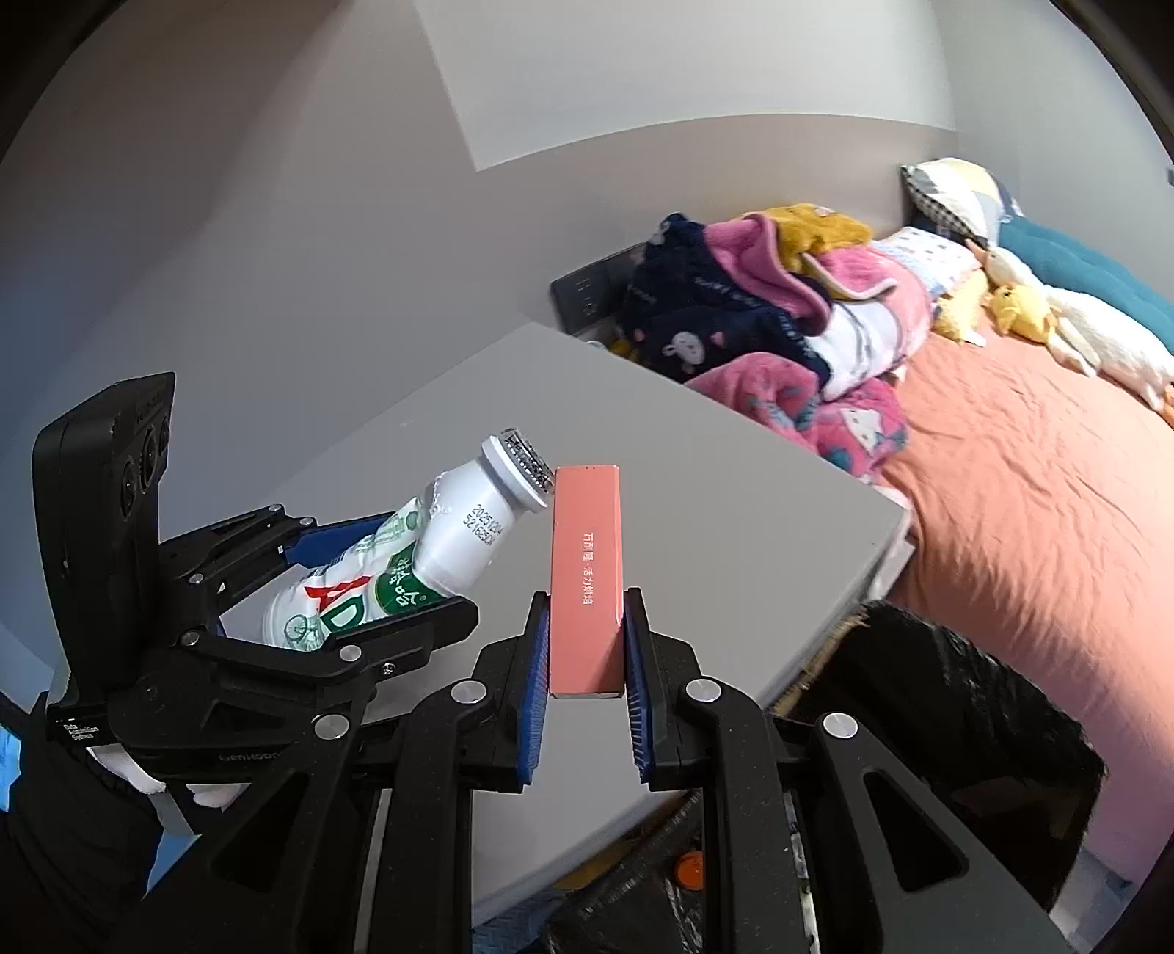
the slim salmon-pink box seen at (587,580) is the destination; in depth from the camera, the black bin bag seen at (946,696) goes closer
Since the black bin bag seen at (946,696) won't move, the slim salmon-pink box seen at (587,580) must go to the right in the image to meet it.
